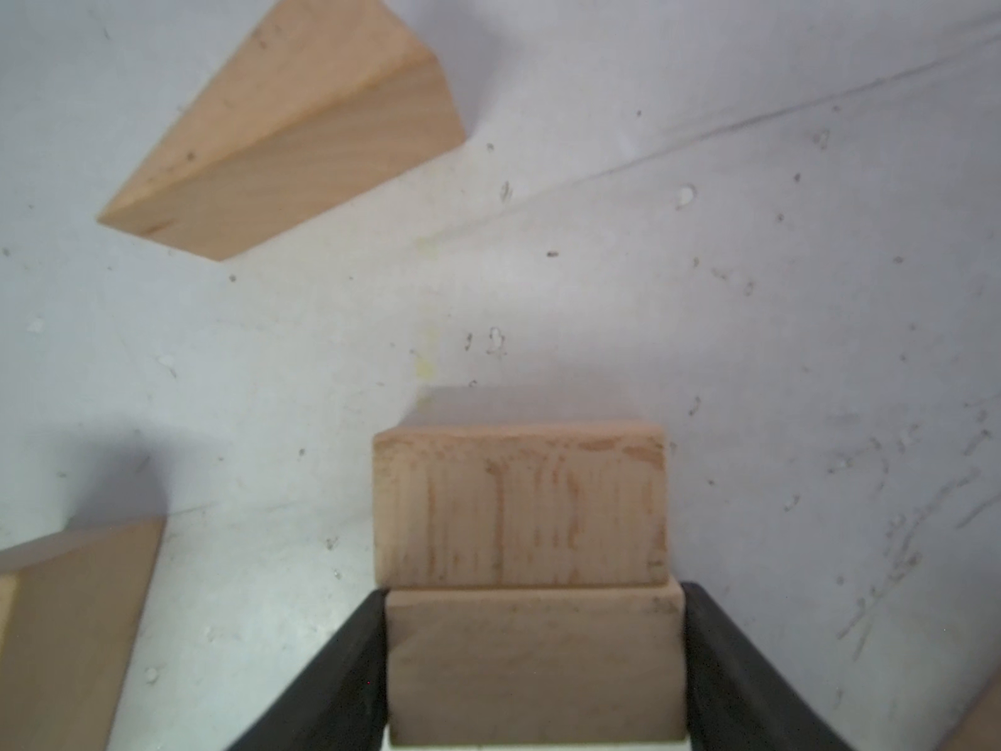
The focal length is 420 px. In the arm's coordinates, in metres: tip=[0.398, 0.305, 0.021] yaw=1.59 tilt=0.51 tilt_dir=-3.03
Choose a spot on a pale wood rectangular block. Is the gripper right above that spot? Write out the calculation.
Pale wood rectangular block: pixel (536, 665)
Going straight down, the gripper lands at: (533, 612)
Offset right in the image: about 0.002 m
Offset up in the image: about -0.001 m
Image right, in the arm's axes = (cos(yaw), sin(yaw)) = (cos(1.59), sin(1.59)) = (-0.019, 1.000)
Image up, in the arm's axes = (-sin(yaw), cos(yaw)) = (-1.000, -0.019)
Move = offset right * image right + offset up * image up = 0.002 * (-0.019, 1.000) + (-0.001) * (-1.000, -0.019) = (0.001, 0.002) m
Goal = tip + move = (0.398, 0.305) + (0.001, 0.002) = (0.399, 0.307) m
Length of the move = sqrt(0.001^2 + 0.002^2) = 0.002 m
Lined up (within 0.02 m)? 0.002 < 0.02, so yes
